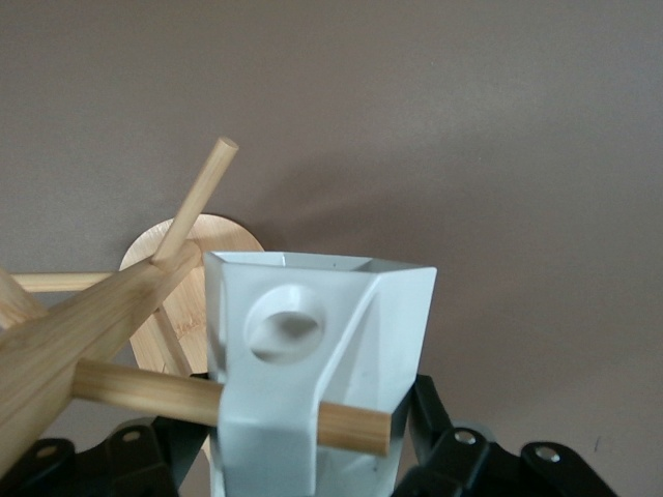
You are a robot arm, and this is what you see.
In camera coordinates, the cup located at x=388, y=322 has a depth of 12.2 centimeters.
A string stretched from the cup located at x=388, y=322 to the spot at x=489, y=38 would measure 36.4 centimeters.
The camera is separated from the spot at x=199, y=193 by 19.0 centimeters.
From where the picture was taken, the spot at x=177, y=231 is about 19.8 centimeters away.
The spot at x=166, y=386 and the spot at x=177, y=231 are 11.4 centimeters apart.
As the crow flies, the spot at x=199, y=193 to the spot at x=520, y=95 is 34.1 centimeters.
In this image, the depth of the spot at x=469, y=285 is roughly 40.3 centimeters.
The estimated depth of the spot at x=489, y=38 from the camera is 37.7 centimeters.
